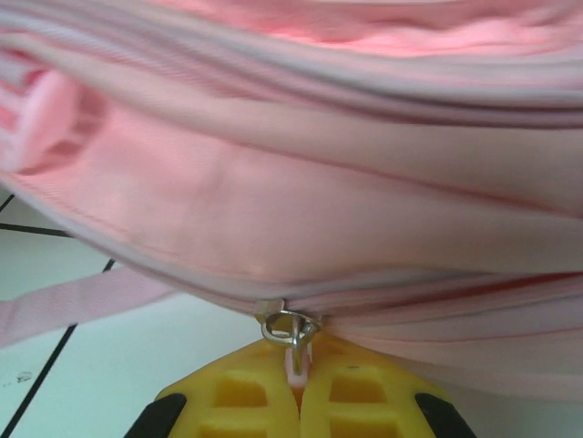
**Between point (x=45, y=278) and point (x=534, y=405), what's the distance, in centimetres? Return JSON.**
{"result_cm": 21.4}

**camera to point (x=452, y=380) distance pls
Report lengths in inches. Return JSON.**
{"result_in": 4.7}

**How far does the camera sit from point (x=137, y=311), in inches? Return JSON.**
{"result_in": 6.2}

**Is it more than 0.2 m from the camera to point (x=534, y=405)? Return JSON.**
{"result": false}

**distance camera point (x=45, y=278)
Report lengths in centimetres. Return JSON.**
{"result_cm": 18.0}

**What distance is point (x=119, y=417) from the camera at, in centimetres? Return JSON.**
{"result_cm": 13.2}

